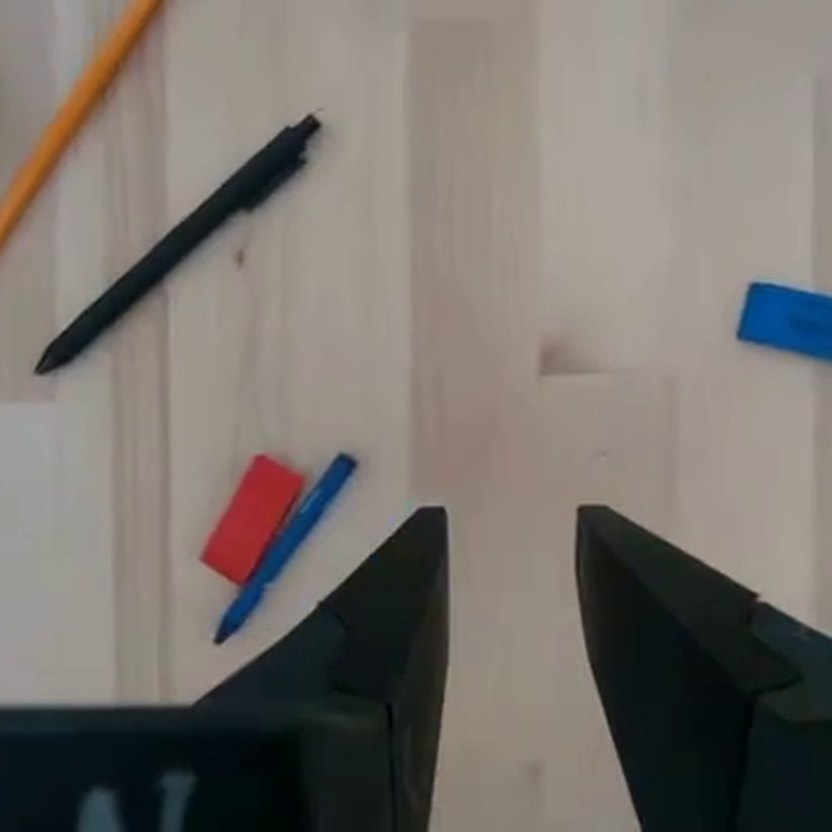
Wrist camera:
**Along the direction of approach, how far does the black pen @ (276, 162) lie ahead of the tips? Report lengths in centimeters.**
That'd be 19.3 cm.

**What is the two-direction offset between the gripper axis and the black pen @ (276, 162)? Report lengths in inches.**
It's 2.8 in left and 1.8 in up in the gripper's frame.

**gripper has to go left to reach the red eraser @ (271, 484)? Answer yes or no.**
Yes.

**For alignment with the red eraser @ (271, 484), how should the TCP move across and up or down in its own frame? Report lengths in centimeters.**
Move 7.4 cm left and 6.7 cm down.

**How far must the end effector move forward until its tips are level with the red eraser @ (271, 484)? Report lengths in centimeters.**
Something like 15.6 cm.

